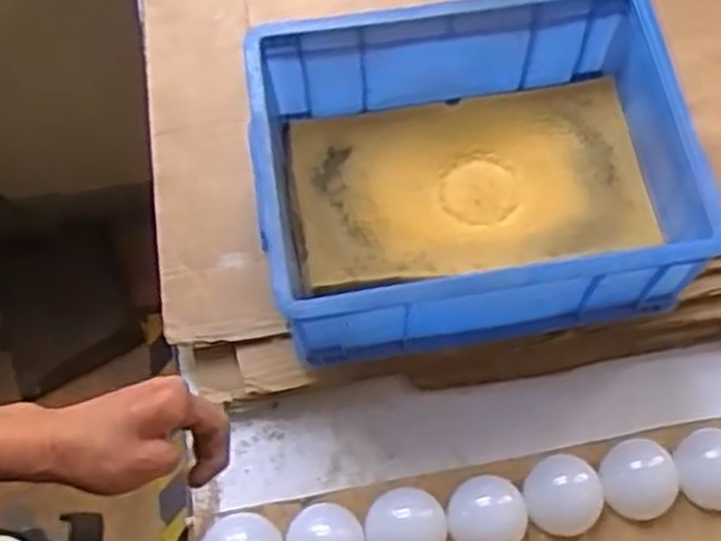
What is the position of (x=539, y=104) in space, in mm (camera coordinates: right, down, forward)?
(161, -149, 778)

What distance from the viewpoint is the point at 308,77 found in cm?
76.7

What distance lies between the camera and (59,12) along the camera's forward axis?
125.2 cm

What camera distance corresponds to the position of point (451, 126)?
783mm

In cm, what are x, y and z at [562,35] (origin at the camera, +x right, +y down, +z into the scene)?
(17.8, -20.7, 75.9)

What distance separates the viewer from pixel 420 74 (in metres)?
0.783

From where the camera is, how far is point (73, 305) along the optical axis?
5.780ft

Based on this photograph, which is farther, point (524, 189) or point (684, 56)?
point (684, 56)

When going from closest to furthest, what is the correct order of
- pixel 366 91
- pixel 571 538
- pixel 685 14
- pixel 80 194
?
pixel 571 538
pixel 366 91
pixel 685 14
pixel 80 194

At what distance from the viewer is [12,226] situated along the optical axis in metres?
1.564

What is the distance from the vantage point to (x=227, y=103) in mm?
865

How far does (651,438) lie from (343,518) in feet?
0.910

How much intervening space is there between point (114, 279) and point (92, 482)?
1.286m

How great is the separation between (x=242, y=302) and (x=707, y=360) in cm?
42.8

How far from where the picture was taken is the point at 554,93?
30.73 inches

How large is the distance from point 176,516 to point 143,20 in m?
0.830

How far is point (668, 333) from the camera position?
773 millimetres

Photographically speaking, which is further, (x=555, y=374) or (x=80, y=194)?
(x=80, y=194)

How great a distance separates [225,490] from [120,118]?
2.846 ft

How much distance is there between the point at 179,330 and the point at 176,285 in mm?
43

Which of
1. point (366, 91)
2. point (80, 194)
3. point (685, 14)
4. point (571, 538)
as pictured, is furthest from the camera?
point (80, 194)

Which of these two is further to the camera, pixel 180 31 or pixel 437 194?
pixel 180 31

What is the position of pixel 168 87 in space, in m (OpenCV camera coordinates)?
(-0.194, -0.184, 0.888)
